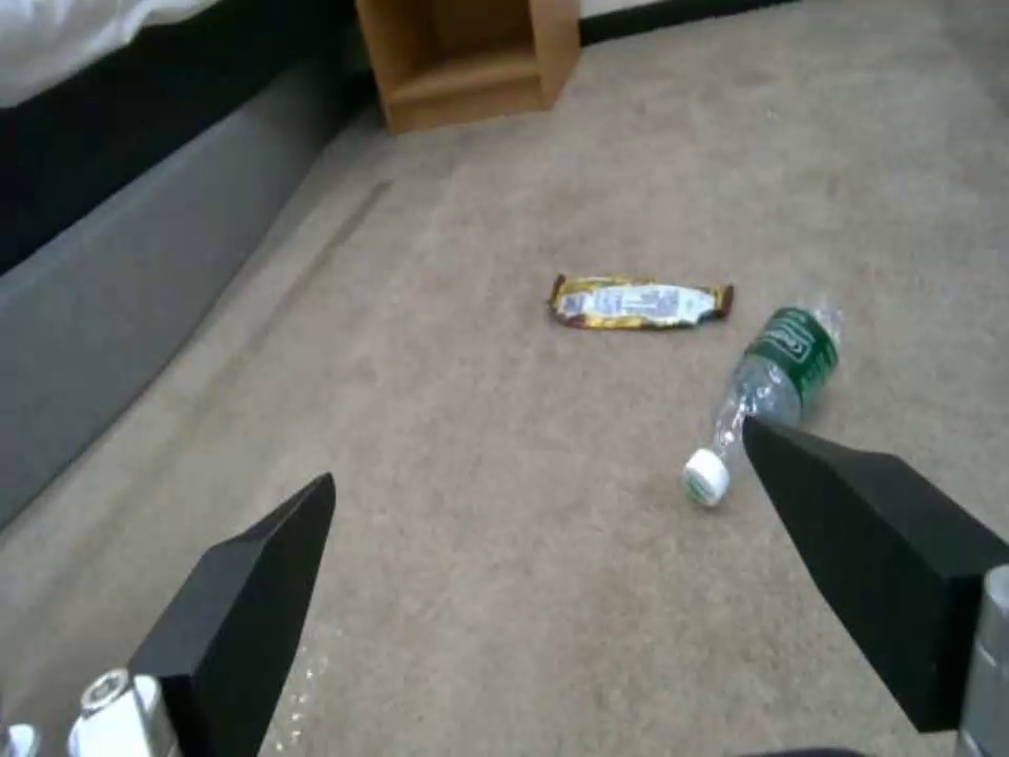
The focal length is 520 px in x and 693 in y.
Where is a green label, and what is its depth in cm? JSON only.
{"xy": [794, 342], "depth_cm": 40.2}
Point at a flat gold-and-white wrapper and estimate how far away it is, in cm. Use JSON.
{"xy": [639, 304], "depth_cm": 56.1}
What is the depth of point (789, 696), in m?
0.309
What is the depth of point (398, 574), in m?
0.432
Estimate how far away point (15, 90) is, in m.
0.584
